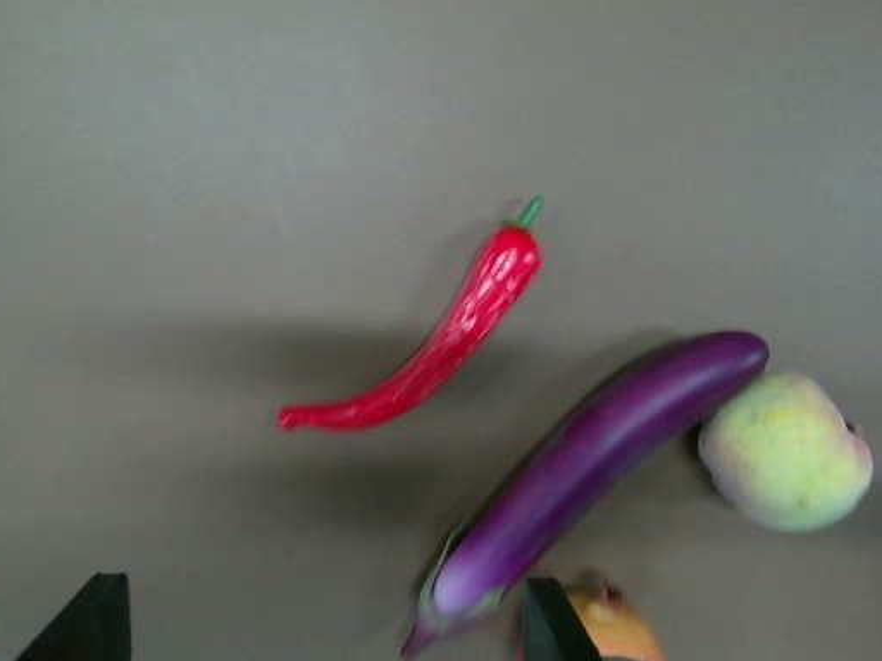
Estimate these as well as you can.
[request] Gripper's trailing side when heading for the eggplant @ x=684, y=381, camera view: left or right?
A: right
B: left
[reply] B
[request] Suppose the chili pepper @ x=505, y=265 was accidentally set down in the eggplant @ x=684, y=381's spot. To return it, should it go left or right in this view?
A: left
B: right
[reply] A
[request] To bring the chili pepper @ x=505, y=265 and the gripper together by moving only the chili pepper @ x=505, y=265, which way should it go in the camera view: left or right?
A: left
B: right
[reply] A
